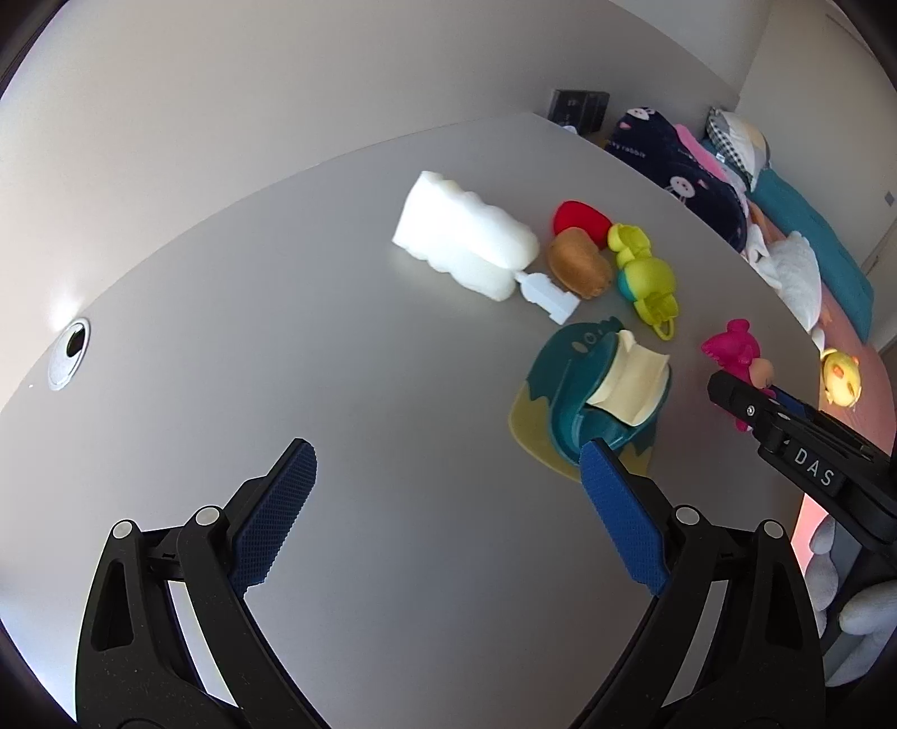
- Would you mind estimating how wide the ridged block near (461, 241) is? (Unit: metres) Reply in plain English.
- For the ridged block near (461, 241), the width is 0.045 m.
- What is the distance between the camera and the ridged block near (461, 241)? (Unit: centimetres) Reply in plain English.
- Relative to the camera, the ridged block near (461, 241) sits at a depth of 17.8 cm.
